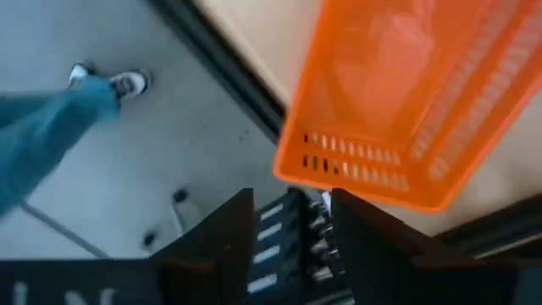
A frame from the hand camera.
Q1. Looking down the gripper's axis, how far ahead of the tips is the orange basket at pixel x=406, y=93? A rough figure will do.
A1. Around 10 cm to go.

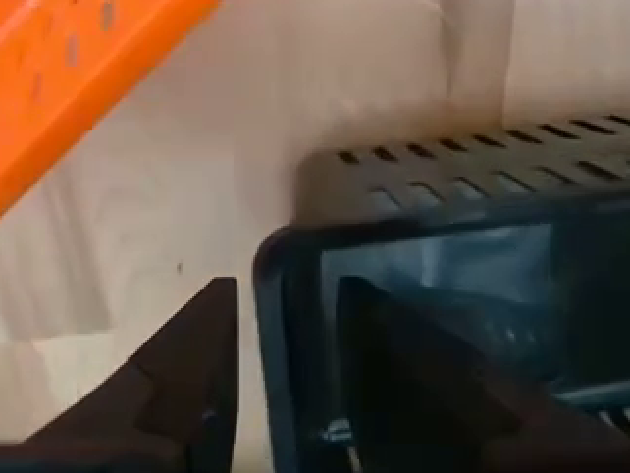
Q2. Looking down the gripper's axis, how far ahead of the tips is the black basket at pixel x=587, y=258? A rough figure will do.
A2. Around 4 cm to go.

